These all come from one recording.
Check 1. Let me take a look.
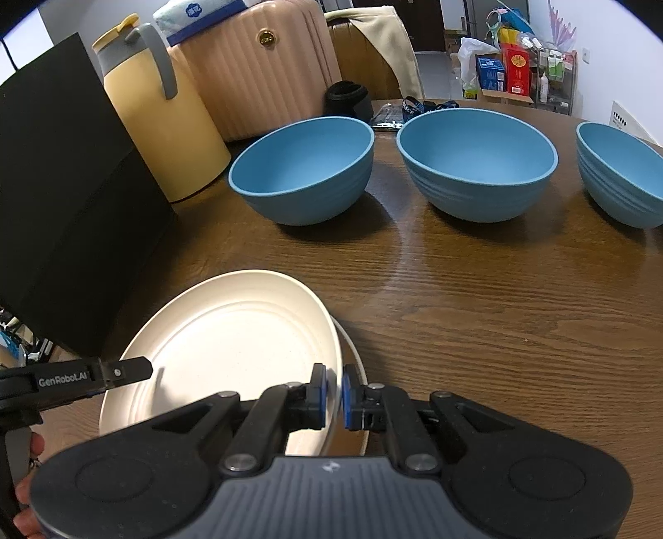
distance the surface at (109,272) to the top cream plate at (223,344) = 9.4 inches.
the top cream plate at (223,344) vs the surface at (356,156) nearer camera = The top cream plate at (223,344).
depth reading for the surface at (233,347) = 8.0 inches.
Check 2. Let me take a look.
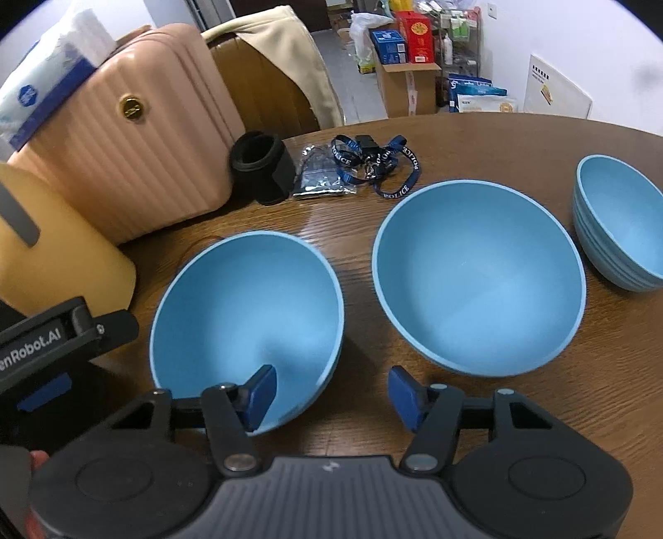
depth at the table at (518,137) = 12.9 inches.
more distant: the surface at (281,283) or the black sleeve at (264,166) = The black sleeve at (264,166).
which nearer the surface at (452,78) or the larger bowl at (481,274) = The larger bowl at (481,274).
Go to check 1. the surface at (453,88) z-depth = 89.2 inches.
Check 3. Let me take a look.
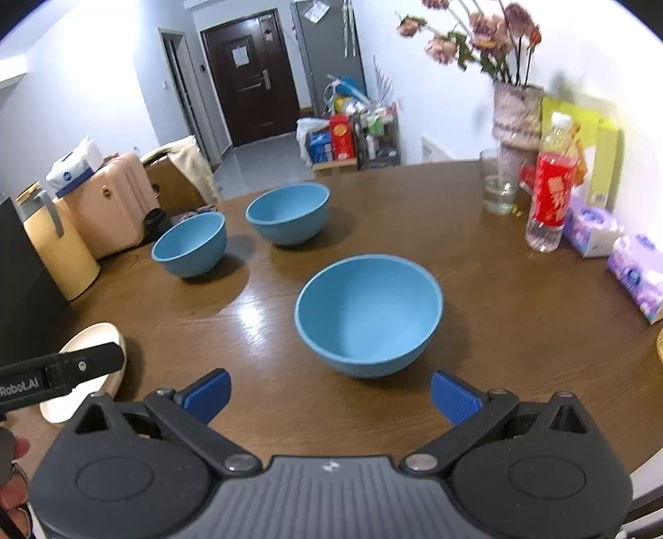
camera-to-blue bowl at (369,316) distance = 14.7 inches.
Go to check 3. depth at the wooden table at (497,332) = 13.3 inches.
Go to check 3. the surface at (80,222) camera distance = 23.7 inches.
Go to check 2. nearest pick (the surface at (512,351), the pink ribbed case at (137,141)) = The surface at (512,351).
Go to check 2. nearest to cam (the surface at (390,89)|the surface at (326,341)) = The surface at (326,341).
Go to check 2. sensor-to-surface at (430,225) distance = 9.0 inches.
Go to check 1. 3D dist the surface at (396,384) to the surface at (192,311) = 6.3 inches.
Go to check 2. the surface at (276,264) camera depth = 9.3 inches.
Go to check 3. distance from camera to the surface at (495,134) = 22.5 inches.
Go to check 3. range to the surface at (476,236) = 18.9 inches.
